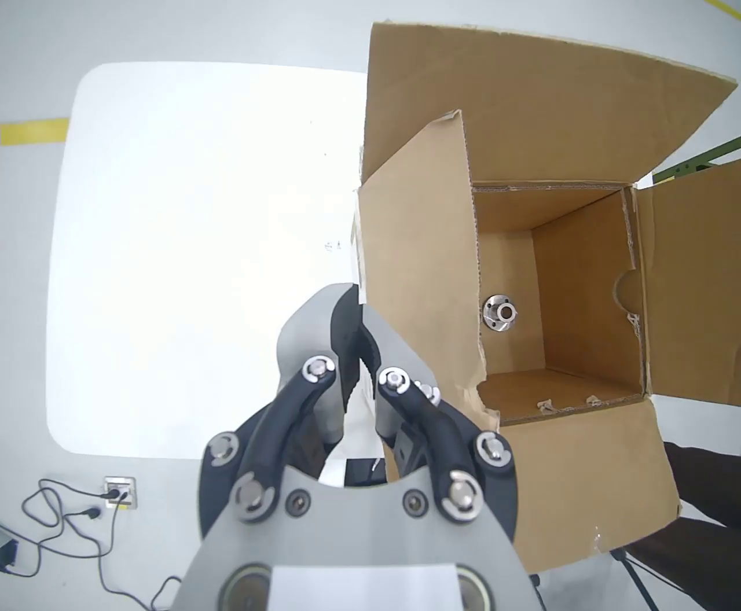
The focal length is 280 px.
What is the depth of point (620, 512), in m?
0.230
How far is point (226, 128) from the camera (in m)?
0.399
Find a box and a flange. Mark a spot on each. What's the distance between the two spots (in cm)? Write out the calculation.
Box: at (417, 254), depth ≈ 19.2 cm
Flange: at (499, 313), depth ≈ 41.3 cm
Gap across the image ≈ 17.6 cm
Depth gap = 41.3 - 19.2 = 22.1 cm
Distance = sqrt(gap across the image^2 + depth gap^2) = sqrt(17.6^2 + 22.1^2) = 28.3 cm
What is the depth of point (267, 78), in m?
0.406
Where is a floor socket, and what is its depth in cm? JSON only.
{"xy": [123, 487], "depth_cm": 89.2}
